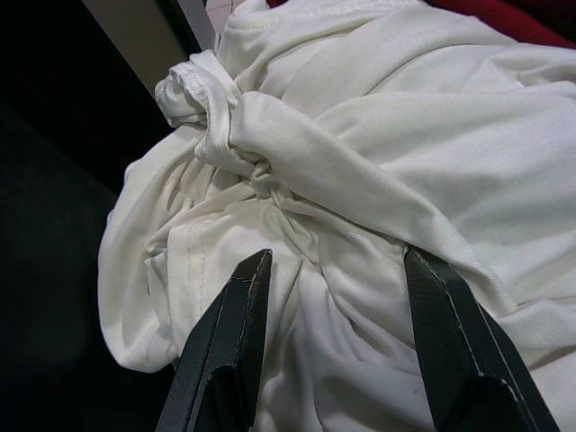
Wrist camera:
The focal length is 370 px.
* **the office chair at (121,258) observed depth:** not in view
